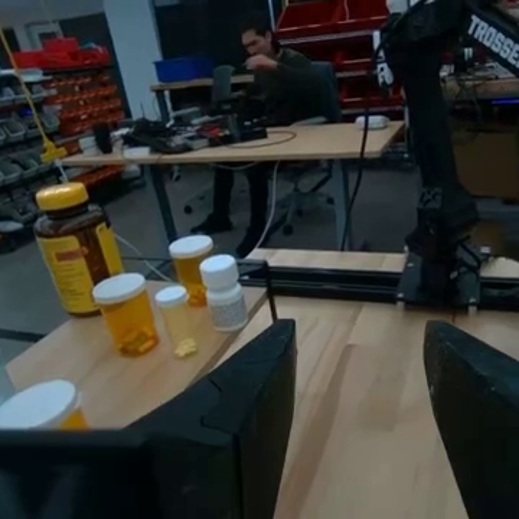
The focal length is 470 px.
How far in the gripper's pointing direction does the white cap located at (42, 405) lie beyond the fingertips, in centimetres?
About 13.3cm, forward only.
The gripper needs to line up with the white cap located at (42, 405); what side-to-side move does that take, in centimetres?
About 17.9cm to the left.
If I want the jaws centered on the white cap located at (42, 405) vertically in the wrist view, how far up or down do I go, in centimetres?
Just 11.8cm down.
